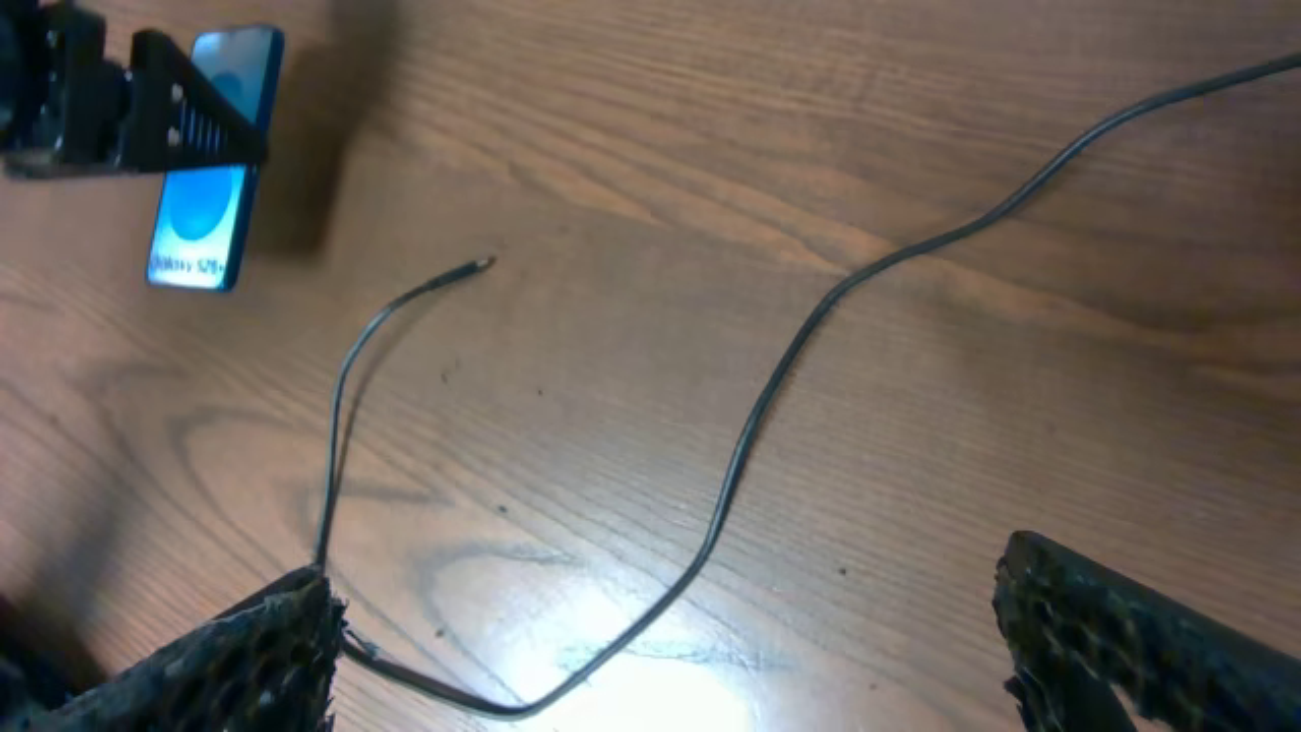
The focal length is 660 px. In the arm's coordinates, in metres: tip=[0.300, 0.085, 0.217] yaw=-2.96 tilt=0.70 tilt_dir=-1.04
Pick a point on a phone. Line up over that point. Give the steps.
Phone: at (206, 204)
Going straight down, the gripper lands at: (780, 543)
Gap right in the image ≈ -0.306 m
Gap up in the image ≈ 0.182 m
Image right, in the arm's axes = (cos(yaw), sin(yaw)) = (cos(-2.96), sin(-2.96)) = (-0.984, -0.181)
Image up, in the arm's axes = (-sin(yaw), cos(yaw)) = (0.181, -0.984)
Move = gap right × image right + gap up × image up = -0.306 × (-0.984, -0.181) + 0.182 × (0.181, -0.984) = (0.334, -0.124) m
Target = tip + move = (0.300, 0.085) + (0.334, -0.124) = (0.634, -0.039) m
Length of the move = √(0.334² + (-0.124)²) = 0.356 m
Lined up before the move (within 0.02 m)? 0.356 ≥ 0.02, so no
